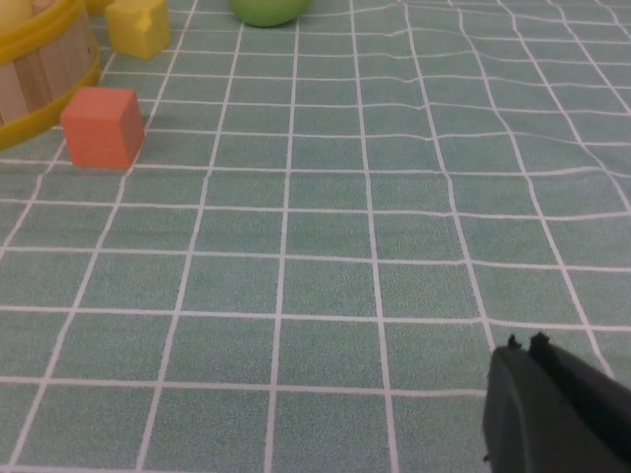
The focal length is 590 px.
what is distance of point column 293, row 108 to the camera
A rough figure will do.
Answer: Looks like 44 cm.
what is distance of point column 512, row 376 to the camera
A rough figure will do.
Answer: Looks like 10 cm.
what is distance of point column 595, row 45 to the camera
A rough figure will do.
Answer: Looks like 52 cm.
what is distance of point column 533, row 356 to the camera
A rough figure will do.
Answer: Looks like 11 cm.
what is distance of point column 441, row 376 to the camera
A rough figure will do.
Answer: Looks like 27 cm.
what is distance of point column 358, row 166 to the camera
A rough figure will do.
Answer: Looks like 38 cm.
